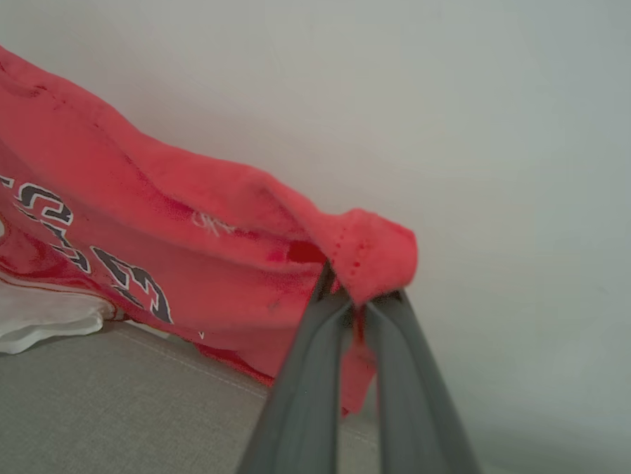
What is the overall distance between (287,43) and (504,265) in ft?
0.82

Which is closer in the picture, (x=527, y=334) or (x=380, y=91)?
(x=380, y=91)

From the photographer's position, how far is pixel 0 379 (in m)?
0.28

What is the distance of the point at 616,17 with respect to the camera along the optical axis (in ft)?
0.56

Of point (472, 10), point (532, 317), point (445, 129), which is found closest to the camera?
point (472, 10)

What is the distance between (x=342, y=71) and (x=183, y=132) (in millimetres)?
168

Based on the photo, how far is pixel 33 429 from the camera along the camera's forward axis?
250 millimetres

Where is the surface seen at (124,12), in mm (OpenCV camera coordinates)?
(-159, -187, 294)

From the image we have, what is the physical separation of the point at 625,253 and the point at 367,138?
21.9 centimetres

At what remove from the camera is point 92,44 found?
1.061 ft

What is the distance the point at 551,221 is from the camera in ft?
0.81

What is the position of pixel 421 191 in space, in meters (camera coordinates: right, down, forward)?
(0.087, -0.037, 0.276)

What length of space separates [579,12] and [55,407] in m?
0.43

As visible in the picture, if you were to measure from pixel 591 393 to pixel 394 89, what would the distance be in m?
0.36

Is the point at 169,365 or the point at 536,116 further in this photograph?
the point at 169,365

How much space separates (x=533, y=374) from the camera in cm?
33.7

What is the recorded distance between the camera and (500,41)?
20.1 cm

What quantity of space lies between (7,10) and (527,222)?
51.4 cm

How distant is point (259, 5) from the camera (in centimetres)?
24.9

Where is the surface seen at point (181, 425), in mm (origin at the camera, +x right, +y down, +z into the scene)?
(-97, 137, 264)

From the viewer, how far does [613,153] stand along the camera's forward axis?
0.681 ft

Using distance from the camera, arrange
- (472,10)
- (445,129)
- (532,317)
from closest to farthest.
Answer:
(472,10), (445,129), (532,317)

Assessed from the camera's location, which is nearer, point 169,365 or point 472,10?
point 472,10
